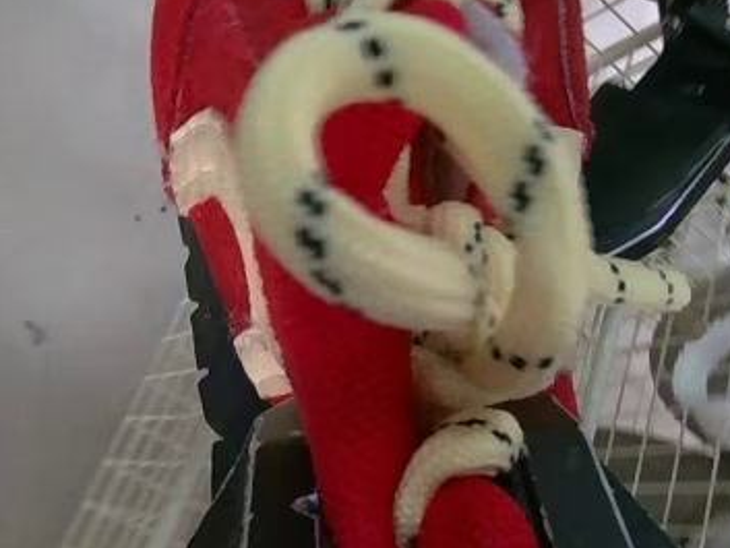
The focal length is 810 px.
Prompt: From where the camera sits, does the surface at (329, 470) lie nearer than the surface at (689, 135)? (yes/no)
Response: yes

Prompt: Who's farther from the camera here, the surface at (294, 451) or the surface at (27, 42)?
Response: the surface at (27, 42)

Prompt: Looking at this photo, is the surface at (561, 92) farther from the camera than the surface at (406, 69)? (yes/no)
Response: yes

Prompt: Say the depth of the surface at (520, 509). In centimetres, please.
Response: about 6.3 cm

Prompt: Please compute the straight-line distance between the surface at (561, 92) and the surface at (689, 135). In centimetres, please.
Response: about 4.5 cm

Prompt: Any idea how far the surface at (294, 451) is from the surface at (27, 42) in centimetres?
Response: about 24.2 cm

Prompt: Can you estimate how far the surface at (329, 470) is from the surface at (406, 69) in centimetres?
Response: about 3.2 cm

